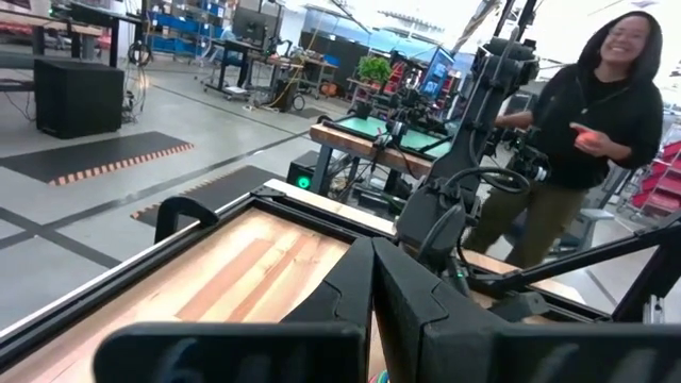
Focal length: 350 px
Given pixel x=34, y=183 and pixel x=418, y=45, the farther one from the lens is pixel x=418, y=45.
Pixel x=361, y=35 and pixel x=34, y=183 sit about 15.3 feet from each other.
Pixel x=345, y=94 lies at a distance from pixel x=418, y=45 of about 4.5 feet.
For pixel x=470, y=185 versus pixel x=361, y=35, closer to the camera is pixel x=470, y=185.
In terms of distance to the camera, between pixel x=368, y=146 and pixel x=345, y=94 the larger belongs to pixel x=345, y=94.
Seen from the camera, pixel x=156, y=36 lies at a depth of 17.9 feet.
